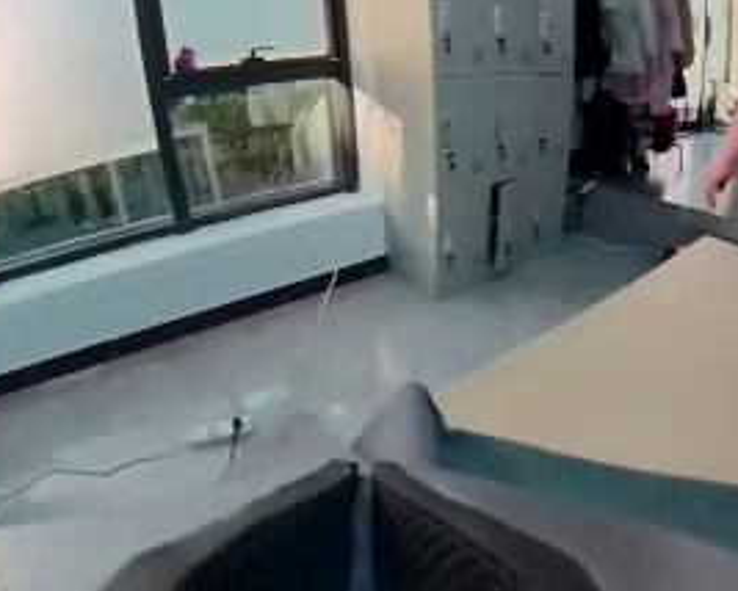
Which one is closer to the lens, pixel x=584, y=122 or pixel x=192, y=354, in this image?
pixel x=192, y=354

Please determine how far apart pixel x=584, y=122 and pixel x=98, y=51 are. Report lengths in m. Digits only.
2.77

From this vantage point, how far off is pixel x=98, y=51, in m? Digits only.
1.39

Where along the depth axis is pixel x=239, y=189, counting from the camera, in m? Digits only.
1.98

